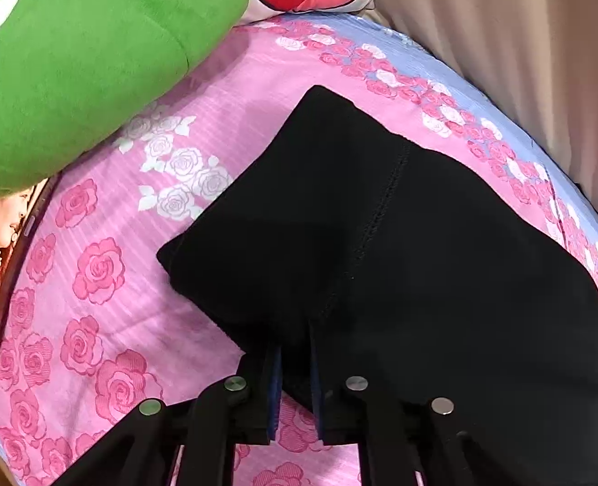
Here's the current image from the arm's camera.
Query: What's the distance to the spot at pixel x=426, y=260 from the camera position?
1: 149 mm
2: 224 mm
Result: 1
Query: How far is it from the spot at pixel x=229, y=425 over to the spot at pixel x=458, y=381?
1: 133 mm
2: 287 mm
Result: 1
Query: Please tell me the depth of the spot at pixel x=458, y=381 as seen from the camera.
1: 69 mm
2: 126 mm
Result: 2
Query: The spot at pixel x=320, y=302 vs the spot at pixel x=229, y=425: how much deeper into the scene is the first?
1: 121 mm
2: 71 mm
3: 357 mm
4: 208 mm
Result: 2
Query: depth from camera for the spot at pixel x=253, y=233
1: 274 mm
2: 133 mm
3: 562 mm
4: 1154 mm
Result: 2
